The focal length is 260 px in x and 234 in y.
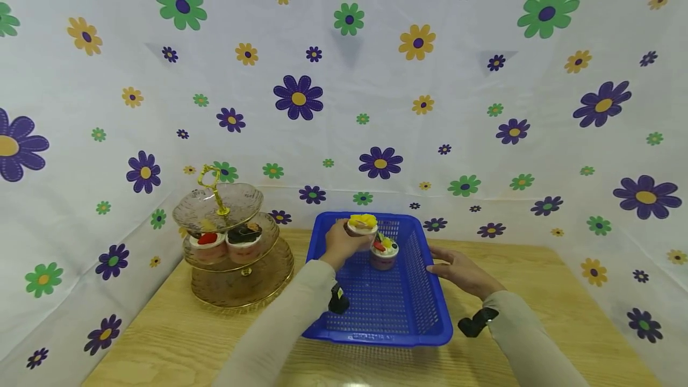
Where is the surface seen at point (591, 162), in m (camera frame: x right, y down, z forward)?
(0.536, -0.075, 0.571)

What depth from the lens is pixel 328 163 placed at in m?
0.62

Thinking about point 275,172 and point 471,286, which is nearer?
point 471,286

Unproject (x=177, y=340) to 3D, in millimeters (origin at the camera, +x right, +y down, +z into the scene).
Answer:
(-320, 316, 511)

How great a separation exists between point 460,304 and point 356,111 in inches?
20.54

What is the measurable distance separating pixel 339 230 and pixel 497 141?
386mm

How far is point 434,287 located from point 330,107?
0.44 metres

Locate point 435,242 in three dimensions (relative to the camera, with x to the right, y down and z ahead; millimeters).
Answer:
(267, 159, 766)

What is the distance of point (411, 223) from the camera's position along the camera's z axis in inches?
26.96

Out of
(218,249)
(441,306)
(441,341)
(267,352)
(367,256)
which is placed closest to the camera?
(267,352)

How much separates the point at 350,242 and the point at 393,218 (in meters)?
0.23

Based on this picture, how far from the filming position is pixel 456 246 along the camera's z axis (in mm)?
763

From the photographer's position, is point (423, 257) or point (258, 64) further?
point (423, 257)

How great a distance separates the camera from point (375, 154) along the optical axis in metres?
0.59

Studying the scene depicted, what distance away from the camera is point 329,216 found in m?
0.69

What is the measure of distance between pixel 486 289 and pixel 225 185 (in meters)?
0.54

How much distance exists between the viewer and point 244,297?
23.52 inches

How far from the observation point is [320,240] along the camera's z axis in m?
0.62

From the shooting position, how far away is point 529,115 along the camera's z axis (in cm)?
51.5

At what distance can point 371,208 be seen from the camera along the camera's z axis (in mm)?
701

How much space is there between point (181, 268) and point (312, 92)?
0.56 m

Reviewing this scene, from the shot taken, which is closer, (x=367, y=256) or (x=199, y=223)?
(x=199, y=223)

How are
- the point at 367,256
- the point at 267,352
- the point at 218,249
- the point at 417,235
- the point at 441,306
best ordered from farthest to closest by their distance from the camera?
1. the point at 367,256
2. the point at 417,235
3. the point at 218,249
4. the point at 441,306
5. the point at 267,352
